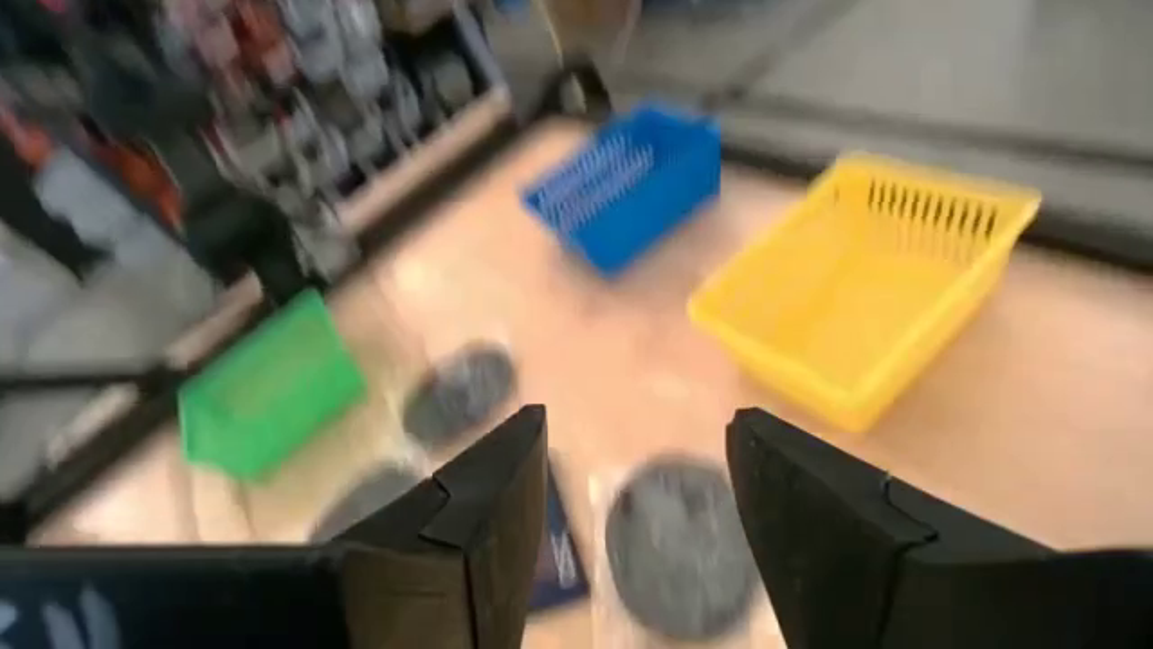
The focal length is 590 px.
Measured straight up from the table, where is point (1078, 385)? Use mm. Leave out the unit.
0

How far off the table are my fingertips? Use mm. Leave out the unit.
208

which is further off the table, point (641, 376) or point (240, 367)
point (240, 367)

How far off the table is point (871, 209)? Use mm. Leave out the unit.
28

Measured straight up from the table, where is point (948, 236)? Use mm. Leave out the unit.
25

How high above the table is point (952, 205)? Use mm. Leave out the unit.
44

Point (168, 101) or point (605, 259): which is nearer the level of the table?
point (605, 259)

